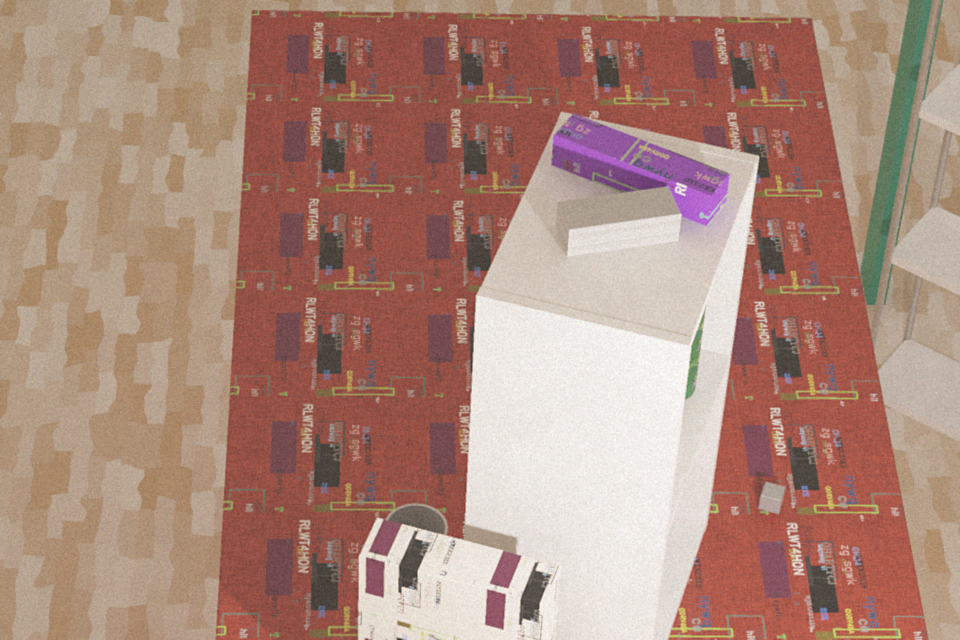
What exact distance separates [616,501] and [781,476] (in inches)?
20.88

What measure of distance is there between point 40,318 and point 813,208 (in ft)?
5.401

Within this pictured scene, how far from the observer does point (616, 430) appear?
8.850 ft

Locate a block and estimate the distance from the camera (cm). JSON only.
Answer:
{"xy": [618, 221], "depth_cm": 266.4}

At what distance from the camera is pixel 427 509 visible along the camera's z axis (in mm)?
3072

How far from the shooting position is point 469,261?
137.94 inches

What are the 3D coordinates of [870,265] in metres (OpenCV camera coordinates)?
(0.687, -0.096, 4.786)

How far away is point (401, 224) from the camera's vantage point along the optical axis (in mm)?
3551

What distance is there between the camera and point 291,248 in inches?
138.15

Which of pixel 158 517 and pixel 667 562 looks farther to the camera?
pixel 158 517

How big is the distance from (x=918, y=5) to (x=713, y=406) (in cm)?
154.9

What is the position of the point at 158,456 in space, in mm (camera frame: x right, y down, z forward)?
(-530, 225, 4490)

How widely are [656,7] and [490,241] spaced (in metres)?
2.000

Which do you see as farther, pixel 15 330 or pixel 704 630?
pixel 15 330

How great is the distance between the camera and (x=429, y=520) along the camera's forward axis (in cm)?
308.0

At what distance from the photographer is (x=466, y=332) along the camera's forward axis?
3.408 meters

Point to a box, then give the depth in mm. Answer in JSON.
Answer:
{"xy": [639, 167], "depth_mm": 2719}

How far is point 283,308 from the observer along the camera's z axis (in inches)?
134.91

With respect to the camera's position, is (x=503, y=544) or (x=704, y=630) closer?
(x=503, y=544)
